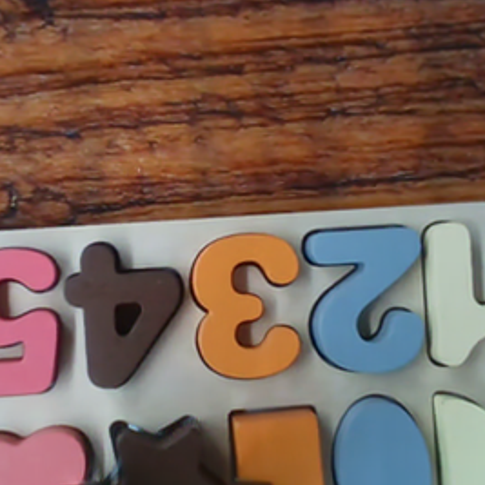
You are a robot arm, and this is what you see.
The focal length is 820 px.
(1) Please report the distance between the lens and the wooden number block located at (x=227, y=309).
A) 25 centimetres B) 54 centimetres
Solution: A
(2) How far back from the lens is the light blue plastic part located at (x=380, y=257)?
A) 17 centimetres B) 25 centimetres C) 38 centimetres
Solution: B
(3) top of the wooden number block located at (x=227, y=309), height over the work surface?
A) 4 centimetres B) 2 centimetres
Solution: B
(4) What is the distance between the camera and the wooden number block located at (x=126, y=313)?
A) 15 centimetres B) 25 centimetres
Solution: B
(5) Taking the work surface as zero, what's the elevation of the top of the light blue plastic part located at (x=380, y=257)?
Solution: 2 centimetres.
